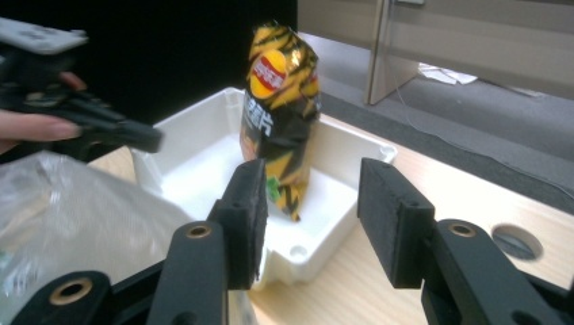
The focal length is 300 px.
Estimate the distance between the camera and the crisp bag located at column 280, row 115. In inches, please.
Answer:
12.3 inches
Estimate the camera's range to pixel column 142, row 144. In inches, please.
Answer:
11.7 inches
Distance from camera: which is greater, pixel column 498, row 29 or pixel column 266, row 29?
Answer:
pixel column 498, row 29
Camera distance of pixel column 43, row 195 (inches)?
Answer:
6.9 inches
